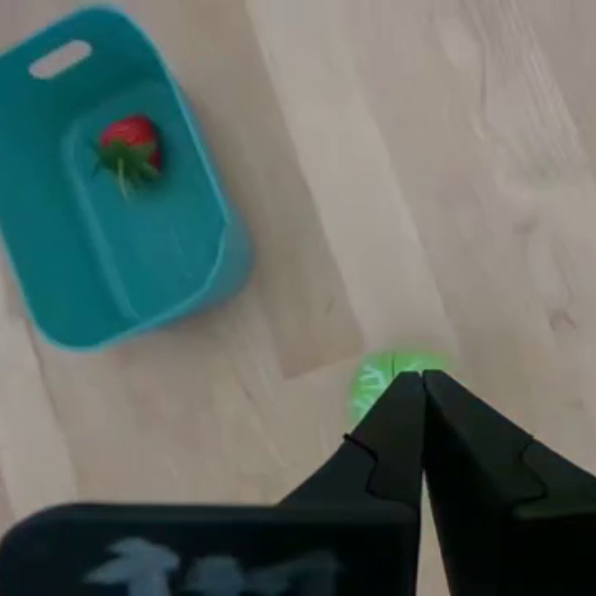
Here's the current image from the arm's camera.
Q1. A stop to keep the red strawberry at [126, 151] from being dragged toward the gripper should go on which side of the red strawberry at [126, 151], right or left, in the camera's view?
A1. right

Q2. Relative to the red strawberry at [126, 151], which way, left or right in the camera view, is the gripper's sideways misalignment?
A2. right

